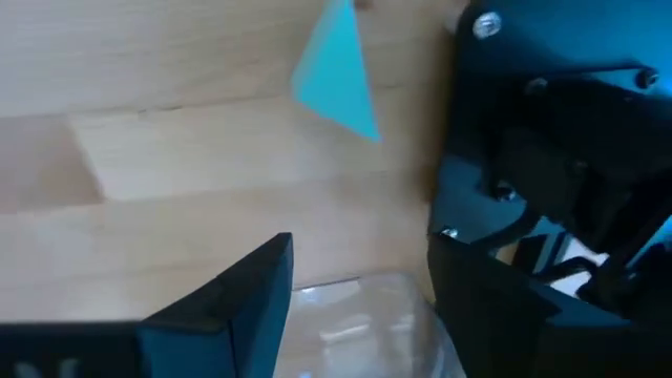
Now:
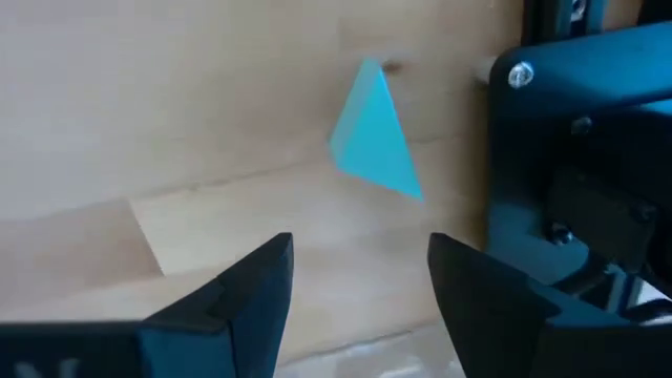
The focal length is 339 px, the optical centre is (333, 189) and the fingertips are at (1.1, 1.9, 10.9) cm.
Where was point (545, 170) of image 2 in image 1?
[497, 128]
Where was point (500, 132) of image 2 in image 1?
[460, 83]
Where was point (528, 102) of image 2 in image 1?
[490, 56]
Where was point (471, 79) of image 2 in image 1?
[439, 26]
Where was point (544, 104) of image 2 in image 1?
[505, 60]
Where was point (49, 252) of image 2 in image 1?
out of view
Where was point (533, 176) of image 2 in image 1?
[486, 133]
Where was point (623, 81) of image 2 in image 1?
[580, 46]
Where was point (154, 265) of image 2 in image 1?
[99, 190]
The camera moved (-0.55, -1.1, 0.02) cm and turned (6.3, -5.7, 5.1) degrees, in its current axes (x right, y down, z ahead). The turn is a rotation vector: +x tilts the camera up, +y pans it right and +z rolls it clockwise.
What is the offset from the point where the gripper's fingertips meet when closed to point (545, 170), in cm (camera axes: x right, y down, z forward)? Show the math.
In image 1: (497, 128)
Lens distortion: small
With the camera's turn undone = (497, 128) rotated by (-6.3, 5.7, -5.1) degrees = (533, 147)
Parallax in y = 147 − 170 = -23 px
Pixels from centre = 147 − 189 = -42 px
Depth = (focal length × move down − pixels from centre × move ahead) ÷ parallax = (339 × (-1.1) − (-42) × 0.02) ÷ (-23) = (-372.9 − (-0.84)) ÷ (-23) = -372.06 ÷ (-23) = 16.2 cm
Right of the camera = (x − centre x) × depth ÷ focal length = (545 − 333) × 16.2 ÷ 339 = 10.1 cm
Down from the camera = (y − centre y) × depth ÷ focal length = (170 − 189) × 16.2 ÷ 339 = -0.9 cm
From the fingertips = (right, down, depth) − fingertips = (10.1, -0.9, 16.2) − (1.1, 1.9, 10.9) = (9.0, -2.8, 5.3) cm
Between the fingers? no
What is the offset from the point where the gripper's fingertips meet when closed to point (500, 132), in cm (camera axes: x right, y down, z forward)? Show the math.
In image 1: (460, 83)
Lens distortion: small
With the camera's turn undone = (460, 83) rotated by (-6.3, 5.7, -5.1) degrees = (487, 107)
Parallax in y = 107 − 132 = -25 px
Pixels from centre = 107 − 189 = -82 px
Depth = (focal length × move down − pixels from centre × move ahead) ÷ parallax = (339 × (-1.1) − (-82) × 0.02) ÷ (-25) = (-372.9 − (-1.64)) ÷ (-25) = -371.26 ÷ (-25) = 14.9 cm
Right of the camera = (x − centre x) × depth ÷ focal length = (500 − 333) × 14.9 ÷ 339 = 7.3 cm
Down from the camera = (y − centre y) × depth ÷ focal length = (132 − 189) × 14.9 ÷ 339 = -2.5 cm
From the fingertips = (right, down, depth) − fingertips = (7.3, -2.5, 14.9) − (1.1, 1.9, 10.9) = (6.2, -4.4, 4.0) cm
Between the fingers? no
